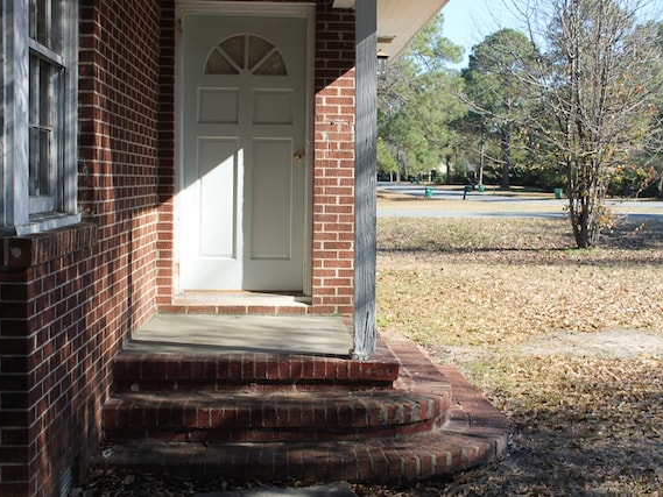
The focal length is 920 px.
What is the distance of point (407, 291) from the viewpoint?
1275cm

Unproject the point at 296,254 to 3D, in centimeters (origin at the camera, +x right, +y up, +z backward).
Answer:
(-29, -5, -757)

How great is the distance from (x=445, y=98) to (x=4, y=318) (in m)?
37.0

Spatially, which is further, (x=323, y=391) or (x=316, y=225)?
(x=316, y=225)

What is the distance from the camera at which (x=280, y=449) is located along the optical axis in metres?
4.93

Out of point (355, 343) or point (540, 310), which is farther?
point (540, 310)

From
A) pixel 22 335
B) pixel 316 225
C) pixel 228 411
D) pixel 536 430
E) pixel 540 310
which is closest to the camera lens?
pixel 22 335

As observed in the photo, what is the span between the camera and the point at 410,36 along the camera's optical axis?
34.9 feet

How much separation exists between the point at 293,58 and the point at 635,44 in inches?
458

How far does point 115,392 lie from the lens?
5.32 metres

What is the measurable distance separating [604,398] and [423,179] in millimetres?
62384

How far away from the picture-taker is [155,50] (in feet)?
23.1

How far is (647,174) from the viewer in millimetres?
19205

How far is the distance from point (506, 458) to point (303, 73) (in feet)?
11.8

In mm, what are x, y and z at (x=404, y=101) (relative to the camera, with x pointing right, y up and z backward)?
(2954, 5908, -37105)

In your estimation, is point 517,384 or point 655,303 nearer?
point 517,384

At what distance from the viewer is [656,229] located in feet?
76.5

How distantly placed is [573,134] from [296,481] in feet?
46.5

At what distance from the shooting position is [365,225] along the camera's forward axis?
5.62 metres

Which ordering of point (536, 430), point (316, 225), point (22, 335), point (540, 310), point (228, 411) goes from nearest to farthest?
point (22, 335)
point (228, 411)
point (536, 430)
point (316, 225)
point (540, 310)

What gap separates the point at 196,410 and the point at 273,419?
420 millimetres

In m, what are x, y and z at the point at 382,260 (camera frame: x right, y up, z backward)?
(0.95, -0.21, -17.01)

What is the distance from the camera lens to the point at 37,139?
4.30 meters
